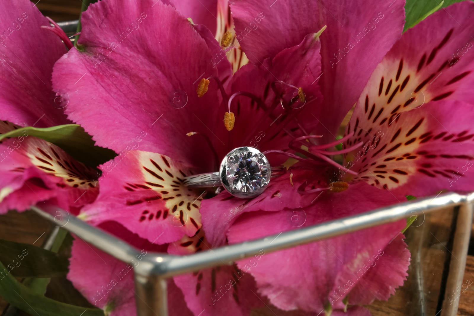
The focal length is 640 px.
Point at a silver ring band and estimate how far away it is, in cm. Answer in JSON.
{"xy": [203, 180], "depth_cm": 10.9}
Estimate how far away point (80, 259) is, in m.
0.090
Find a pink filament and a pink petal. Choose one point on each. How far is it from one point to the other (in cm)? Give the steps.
Pink filament: at (318, 156), depth ≈ 10.6 cm
Pink petal: at (325, 256), depth ≈ 9.1 cm
Gap in the image plane ≈ 1.4 cm
Depth gap = 10.6 − 9.1 = 1.5 cm
Distance = √(gap in the image plane² + depth gap²) = √(1.4² + 1.5²) = 2.1 cm
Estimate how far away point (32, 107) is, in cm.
10.9
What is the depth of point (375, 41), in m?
0.105
